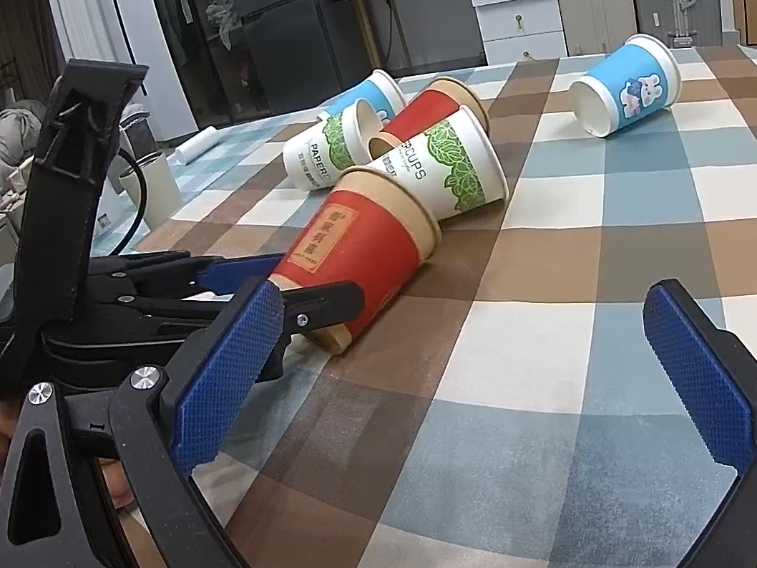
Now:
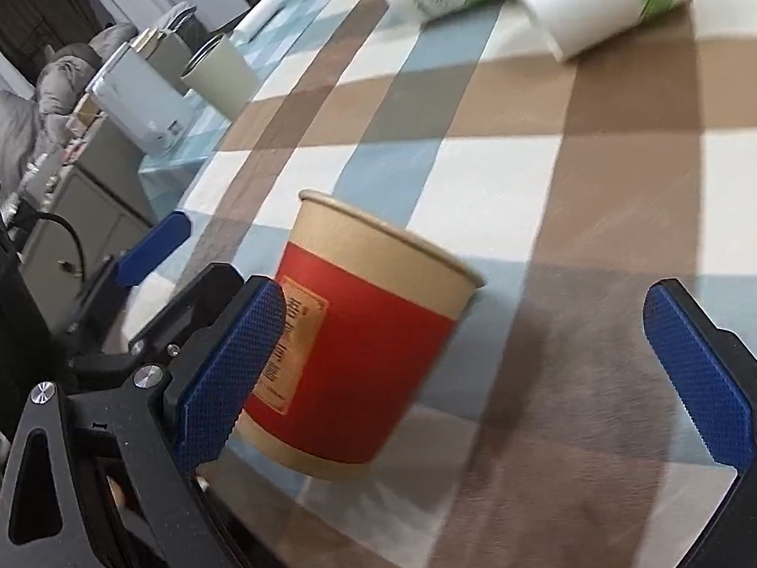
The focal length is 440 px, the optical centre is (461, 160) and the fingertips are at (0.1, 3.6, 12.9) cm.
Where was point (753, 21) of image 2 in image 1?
[555, 214]
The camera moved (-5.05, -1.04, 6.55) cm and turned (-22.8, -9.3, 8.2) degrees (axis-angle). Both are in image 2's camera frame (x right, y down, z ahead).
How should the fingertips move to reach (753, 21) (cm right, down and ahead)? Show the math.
In image 1: (555, 214)
Lens distortion: too large to triangulate
Estimated depth ≈ 18.0 cm
Right of the camera ≈ 14.9 cm
Down from the camera ≈ -7.1 cm
From the fingertips = (right, down, depth) - fingertips = (14.9, -7.1, 18.0) - (0.1, 3.6, 12.9) = (14.8, -10.7, 5.1) cm
Would the fingertips close on that exact spot? no
